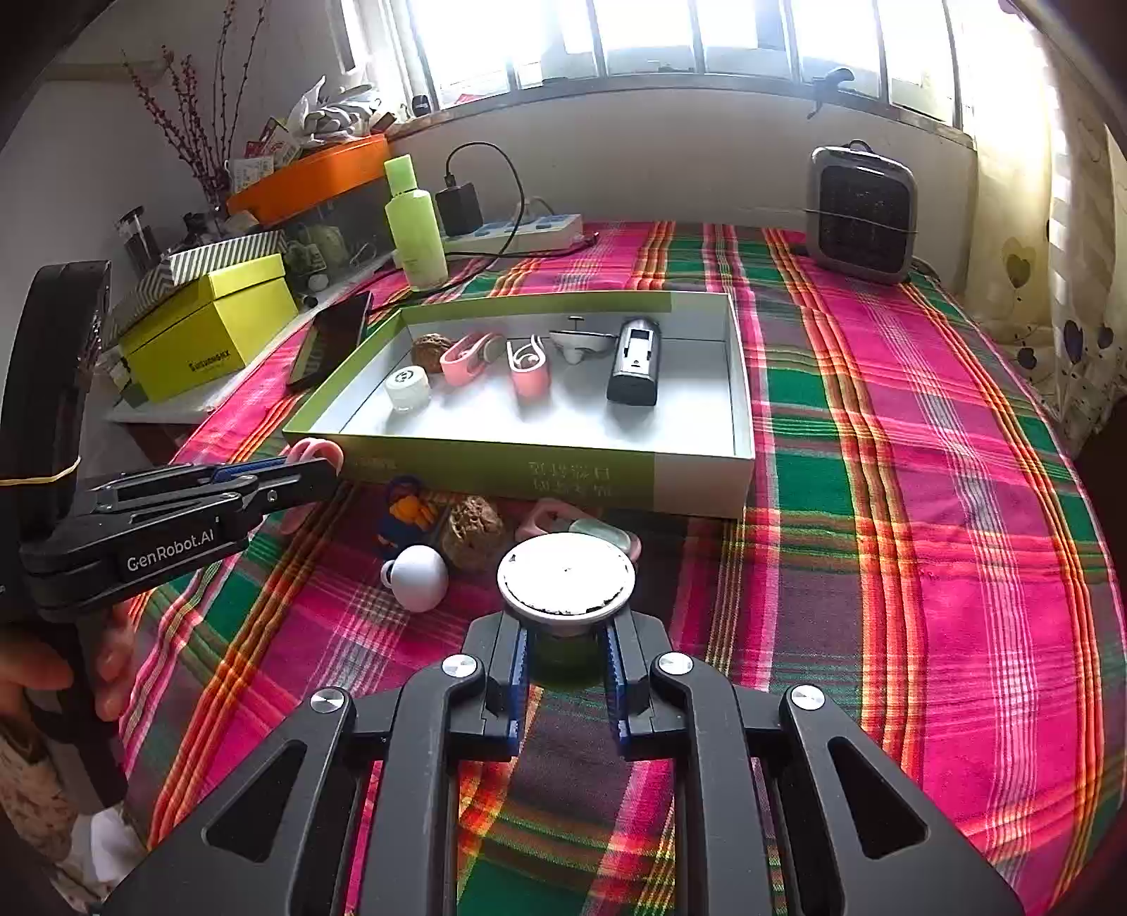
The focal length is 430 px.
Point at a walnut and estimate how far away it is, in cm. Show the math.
Location: (475, 539)
Opposite edges: (456, 567), (492, 504)
Span in pixels = sqrt((492 - 456)^2 + (567 - 504)^2) = 73 px
Physical span: about 2.9 cm
Distance = focal length * physical span / span in pixels = 430 * 2.9 / 73 = 17.1 cm
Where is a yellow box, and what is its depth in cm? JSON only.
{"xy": [209, 329], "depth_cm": 37.0}
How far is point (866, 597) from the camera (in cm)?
13.3
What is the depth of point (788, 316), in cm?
28.0
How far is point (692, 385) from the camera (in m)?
0.23
